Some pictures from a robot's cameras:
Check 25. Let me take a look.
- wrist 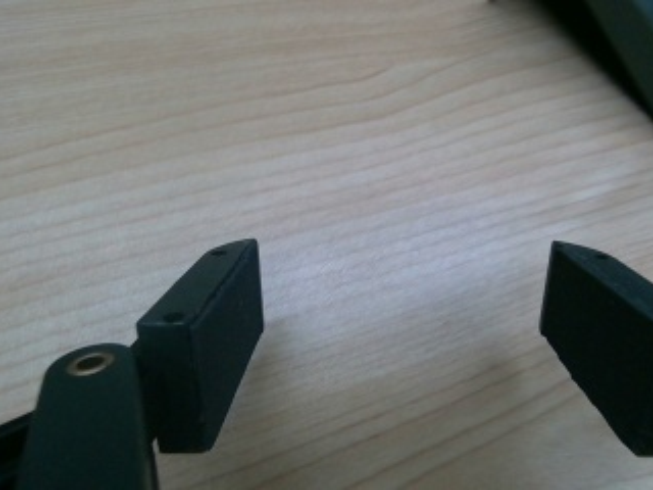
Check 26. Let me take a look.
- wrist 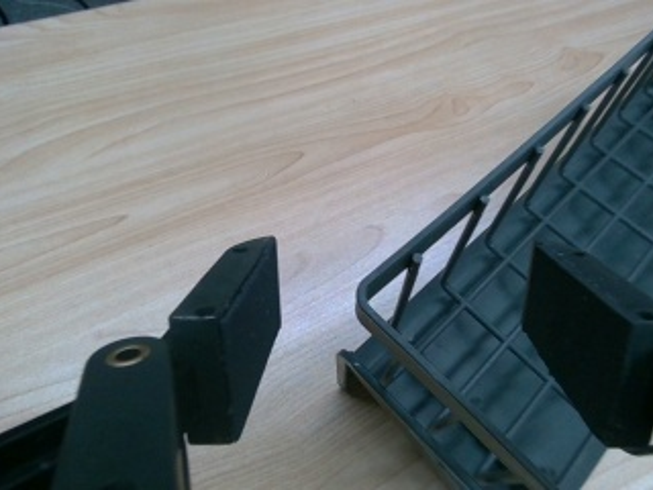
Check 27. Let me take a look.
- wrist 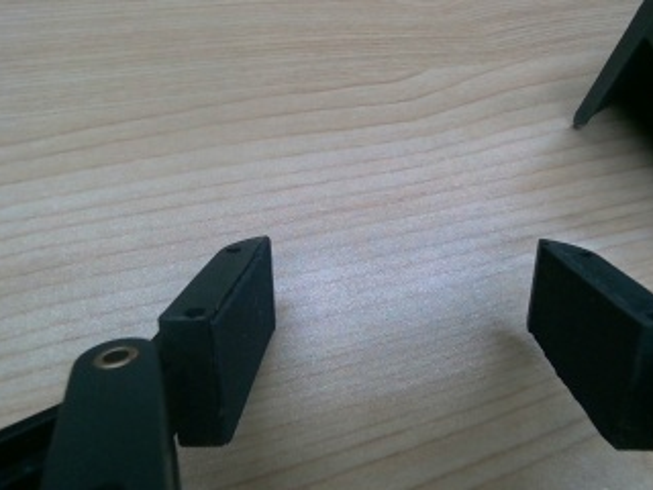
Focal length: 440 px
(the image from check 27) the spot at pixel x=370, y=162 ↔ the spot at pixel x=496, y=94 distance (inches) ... 2.2
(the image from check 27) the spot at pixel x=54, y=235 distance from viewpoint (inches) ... 4.9
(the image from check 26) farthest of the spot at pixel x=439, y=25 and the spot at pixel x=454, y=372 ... spot at pixel x=439, y=25
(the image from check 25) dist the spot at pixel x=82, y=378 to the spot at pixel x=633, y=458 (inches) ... 4.6
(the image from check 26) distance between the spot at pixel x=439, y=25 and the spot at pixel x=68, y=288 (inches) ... 11.4
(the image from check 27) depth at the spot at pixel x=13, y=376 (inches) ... 4.2
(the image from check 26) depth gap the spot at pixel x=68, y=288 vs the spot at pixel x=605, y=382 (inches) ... 5.8
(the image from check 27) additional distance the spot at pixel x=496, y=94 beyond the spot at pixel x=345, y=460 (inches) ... 2.1
